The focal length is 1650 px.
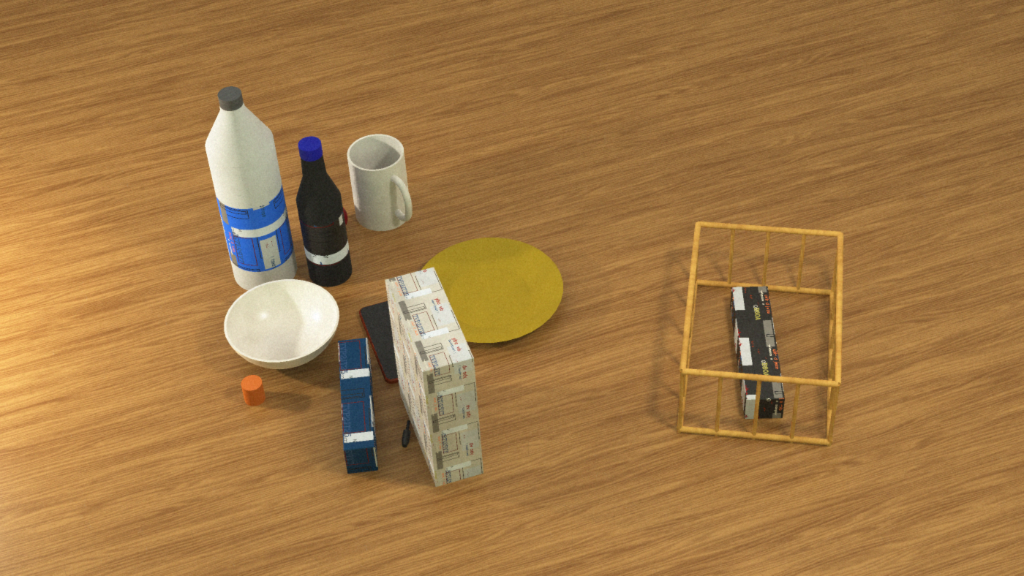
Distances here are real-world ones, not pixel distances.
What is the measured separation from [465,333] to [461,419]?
0.250 m

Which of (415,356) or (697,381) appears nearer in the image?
(415,356)

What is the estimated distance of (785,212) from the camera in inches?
91.86

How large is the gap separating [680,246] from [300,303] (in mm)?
530

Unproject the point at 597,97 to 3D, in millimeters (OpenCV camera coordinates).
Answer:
(132, -293, 2534)

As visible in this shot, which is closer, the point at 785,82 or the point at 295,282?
the point at 295,282

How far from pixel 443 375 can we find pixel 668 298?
0.458 meters

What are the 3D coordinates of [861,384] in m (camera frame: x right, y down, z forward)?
(0.445, 0.123, 2.100)

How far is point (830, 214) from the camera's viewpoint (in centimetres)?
232.6

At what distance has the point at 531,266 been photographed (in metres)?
2.260

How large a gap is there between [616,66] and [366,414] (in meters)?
0.822

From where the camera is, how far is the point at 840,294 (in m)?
2.052

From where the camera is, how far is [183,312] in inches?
88.21

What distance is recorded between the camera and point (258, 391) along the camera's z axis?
210.0 centimetres

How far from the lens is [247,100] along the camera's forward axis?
8.413 feet

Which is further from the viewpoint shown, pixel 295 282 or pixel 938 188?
pixel 938 188

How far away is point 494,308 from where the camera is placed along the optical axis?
2216 mm
